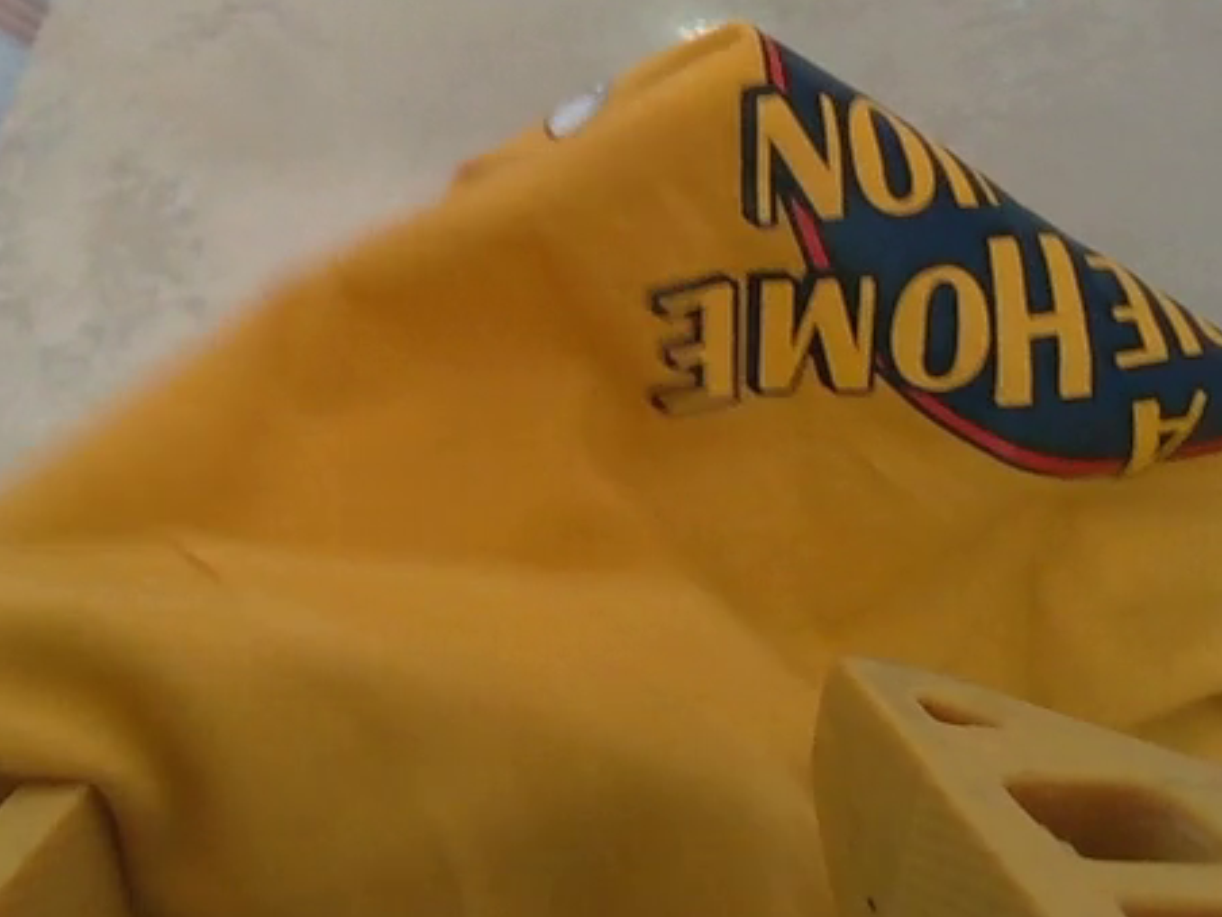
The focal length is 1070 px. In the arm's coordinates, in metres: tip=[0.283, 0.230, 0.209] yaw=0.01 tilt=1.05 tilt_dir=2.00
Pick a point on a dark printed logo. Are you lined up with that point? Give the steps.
Dark printed logo: at (1012, 334)
Spot straight below the gripper: (1015, 784)
Error right in the image ≈ 0.030 m
Error up in the image ≈ 0.072 m
Image right, in the arm's axes = (cos(yaw), sin(yaw)) = (cos(0.01), sin(0.01)) = (1.000, 0.010)
Image up, in the arm's axes = (-sin(yaw), cos(yaw)) = (-0.010, 1.000)
Move = error right * image right + error up * image up = 0.030 * (1.000, 0.010) + 0.072 * (-0.010, 1.000) = (0.029, 0.072) m
Target = tip + move = (0.283, 0.230) + (0.029, 0.072) = (0.312, 0.302) m
Length of the move = sqrt(0.029^2 + 0.072^2) = 0.078 m
Lined up (within 0.02 m)? 0.078 >= 0.02, so no
